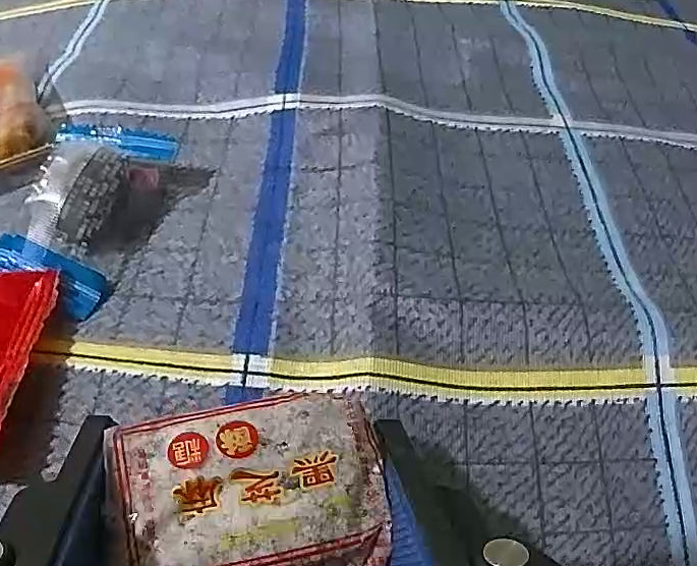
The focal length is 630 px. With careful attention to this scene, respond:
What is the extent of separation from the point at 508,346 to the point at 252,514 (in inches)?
3.19

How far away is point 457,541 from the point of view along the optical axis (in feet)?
0.274

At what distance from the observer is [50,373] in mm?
144

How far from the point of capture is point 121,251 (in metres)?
0.171

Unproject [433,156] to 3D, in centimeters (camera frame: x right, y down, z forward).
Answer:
(2.8, -4.1, 20.0)

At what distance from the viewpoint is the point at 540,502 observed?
12.6 cm

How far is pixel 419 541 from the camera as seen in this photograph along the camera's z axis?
0.085 metres

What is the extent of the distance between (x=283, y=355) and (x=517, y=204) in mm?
87

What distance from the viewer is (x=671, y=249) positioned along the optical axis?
175 millimetres

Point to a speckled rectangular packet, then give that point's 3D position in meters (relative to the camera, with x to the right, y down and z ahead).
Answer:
(247, 496), at (-0.016, 0.035, 0.098)

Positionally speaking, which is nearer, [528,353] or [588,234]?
[528,353]

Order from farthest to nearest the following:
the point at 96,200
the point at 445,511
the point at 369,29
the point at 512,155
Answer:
the point at 369,29 > the point at 512,155 > the point at 96,200 > the point at 445,511

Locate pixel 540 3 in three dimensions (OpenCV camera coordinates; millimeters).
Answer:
(102, -138, 284)

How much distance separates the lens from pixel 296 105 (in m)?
0.220

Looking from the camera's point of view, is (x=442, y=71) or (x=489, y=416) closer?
(x=489, y=416)

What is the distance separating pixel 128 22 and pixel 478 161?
18.5 centimetres

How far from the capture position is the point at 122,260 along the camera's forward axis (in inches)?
6.67

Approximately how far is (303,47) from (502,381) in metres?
0.168
